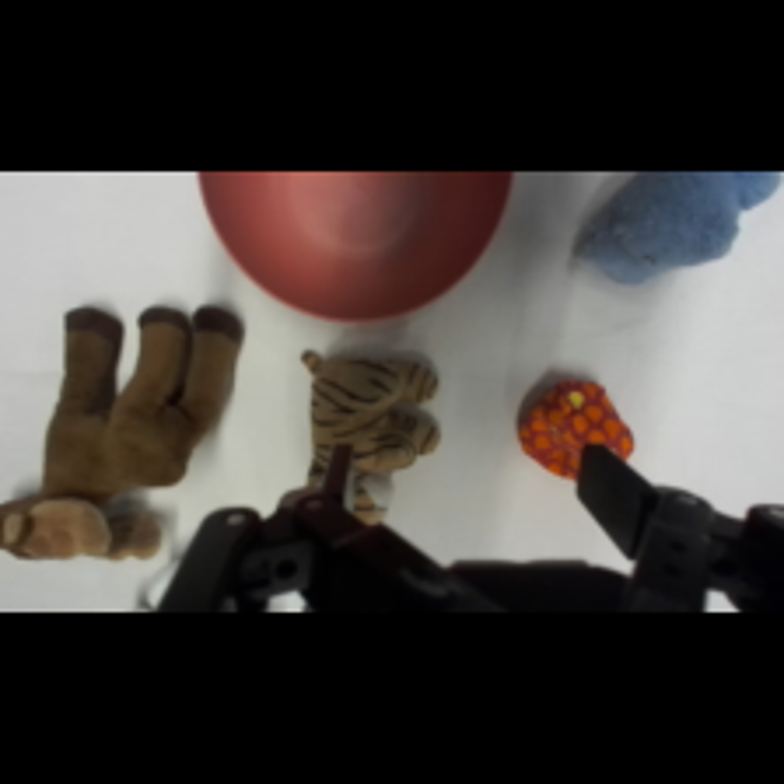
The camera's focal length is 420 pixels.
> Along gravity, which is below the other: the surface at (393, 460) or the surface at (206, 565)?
The surface at (393, 460) is lower.
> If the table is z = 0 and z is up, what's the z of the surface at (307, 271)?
Its height is 2.5 centimetres.
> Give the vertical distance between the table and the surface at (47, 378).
It's 0.0 centimetres up.
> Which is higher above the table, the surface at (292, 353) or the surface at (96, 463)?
The surface at (96, 463) is higher.
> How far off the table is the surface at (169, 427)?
It's 5.5 centimetres up.
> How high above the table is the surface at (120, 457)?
It's 6.5 centimetres up.
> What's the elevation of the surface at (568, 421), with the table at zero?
It's 4.6 centimetres up.
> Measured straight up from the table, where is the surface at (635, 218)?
Its height is 6.0 centimetres.
